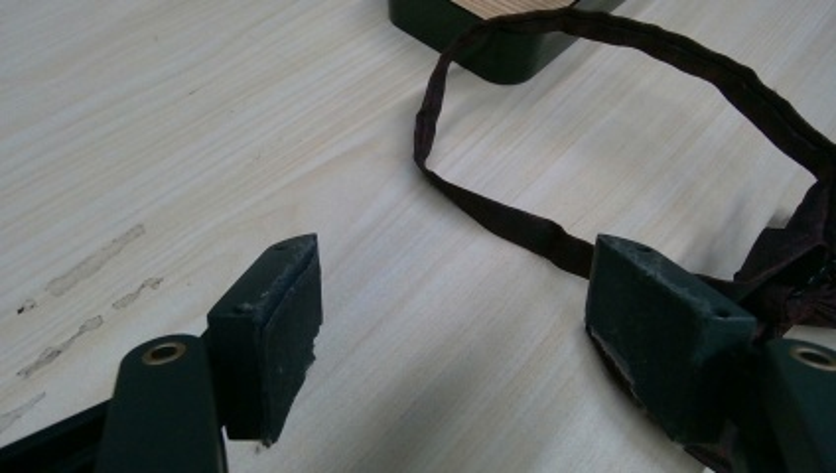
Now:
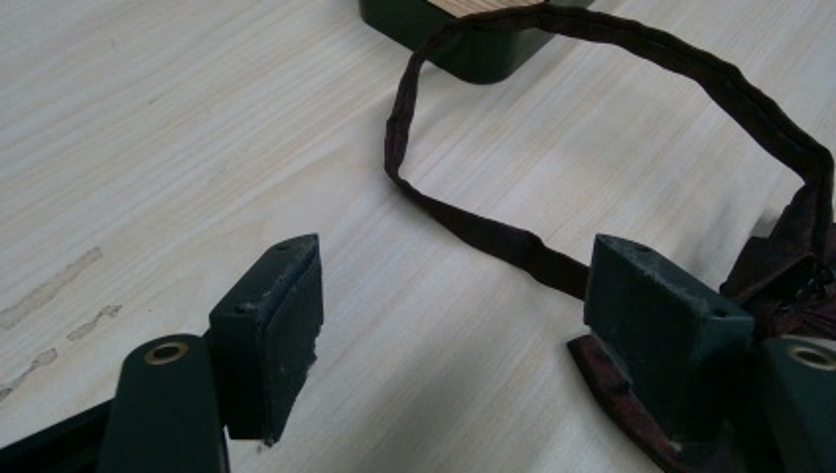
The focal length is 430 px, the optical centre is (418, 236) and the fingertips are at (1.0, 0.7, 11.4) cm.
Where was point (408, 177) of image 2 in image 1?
[434, 168]
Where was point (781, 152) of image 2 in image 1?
[795, 150]
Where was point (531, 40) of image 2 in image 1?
[554, 43]
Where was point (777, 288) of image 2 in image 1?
[791, 274]
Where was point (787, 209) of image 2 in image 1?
[800, 207]
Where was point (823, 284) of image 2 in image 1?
[833, 274]
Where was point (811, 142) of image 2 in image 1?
[824, 142]
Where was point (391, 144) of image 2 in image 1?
[420, 137]
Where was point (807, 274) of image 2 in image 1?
[819, 262]
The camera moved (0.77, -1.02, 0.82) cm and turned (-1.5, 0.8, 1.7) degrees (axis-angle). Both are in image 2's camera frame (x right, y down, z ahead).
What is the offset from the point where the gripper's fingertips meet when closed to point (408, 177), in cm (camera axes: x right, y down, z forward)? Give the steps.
Same point in image 1: (434, 168)
Lens distortion: small
Without the rotation = (434, 168) rotated by (1.5, -0.8, -1.7) degrees = (426, 156)
Shift in y = 156 - 177 = -21 px
Pixels from centre = 156 - 236 = -80 px
Depth = (focal length × move down - pixels from centre × move ahead) / shift = (430 × (-1.02) - (-80) × 0.82) / (-21) = (-438.6 - (-65.6)) / (-21) = -373 / (-21) = 17.8 cm
Right of the camera = (x - centre x) × depth / focal length = (408 - 418) × 17.8 / 430 = -0.4 cm
Down from the camera = (y - centre y) × depth / focal length = (177 - 236) × 17.8 / 430 = -2.4 cm
Offset = (right, down, depth) - fingertips = (-0.4, -2.4, 17.8) - (1.0, 0.7, 11.4) = (-1.4, -3.1, 6.4) cm
Would closing now pinch that exact spot? no
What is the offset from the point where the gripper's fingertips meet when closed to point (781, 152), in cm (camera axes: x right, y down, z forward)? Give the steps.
Same point in image 1: (795, 150)
Lens distortion: small
Without the rotation = (795, 150) rotated by (1.5, -0.8, -1.7) degrees = (784, 128)
Shift in y = 128 - 152 = -24 px
Pixels from centre = 128 - 236 = -108 px
Depth = (focal length × move down - pixels from centre × move ahead) / shift = (430 × (-1.02) - (-108) × 0.82) / (-24) = (-438.6 - (-88.56)) / (-24) = -350.04 / (-24) = 14.6 cm
Right of the camera ≈ 12.5 cm
Down from the camera ≈ -2.9 cm
Offset = (right, down, depth) - fingertips = (12.5, -2.9, 14.6) - (1.0, 0.7, 11.4) = (11.5, -3.6, 3.2) cm
Would closing now pinch that exact spot? no
